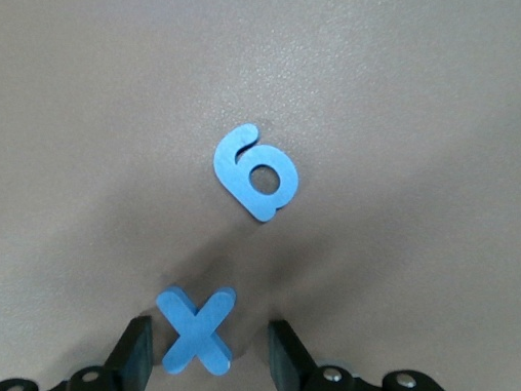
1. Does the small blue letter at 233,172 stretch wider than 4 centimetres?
nope
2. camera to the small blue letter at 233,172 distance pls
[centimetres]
14.2 centimetres
